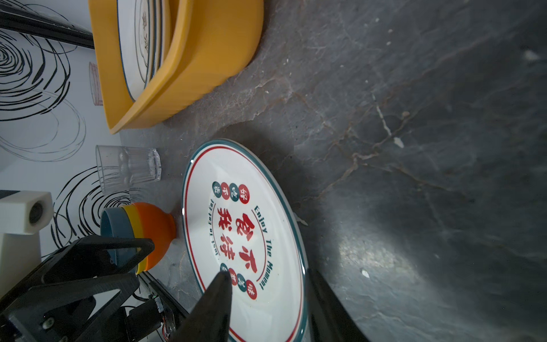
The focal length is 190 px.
Query: Distance the end effector must still advance to draw level with the plate at column 242, row 233 in cm? Roughly is fine.
Result: 9 centimeters
Query: distance from fingertips to the orange bowl at column 156, row 221 in cm? Roughly is fine.
Result: 30 centimeters
